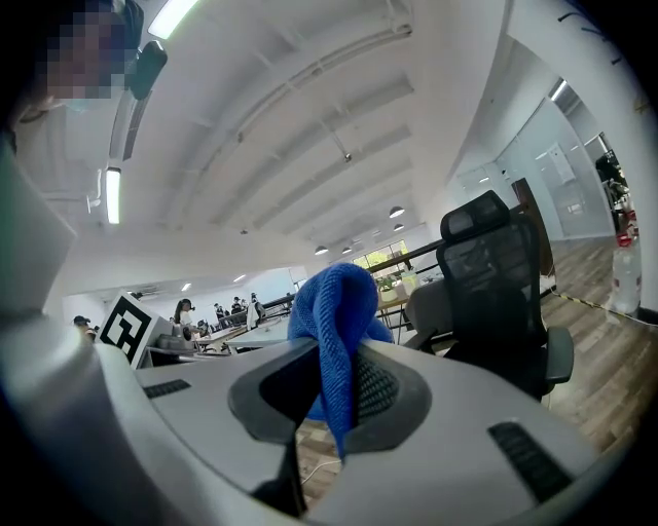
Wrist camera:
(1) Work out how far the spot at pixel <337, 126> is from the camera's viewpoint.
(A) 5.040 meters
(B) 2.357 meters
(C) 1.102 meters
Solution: B
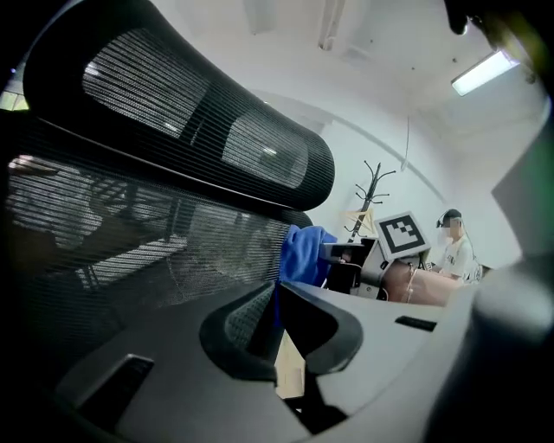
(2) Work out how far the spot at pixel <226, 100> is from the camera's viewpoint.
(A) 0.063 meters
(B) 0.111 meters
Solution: B
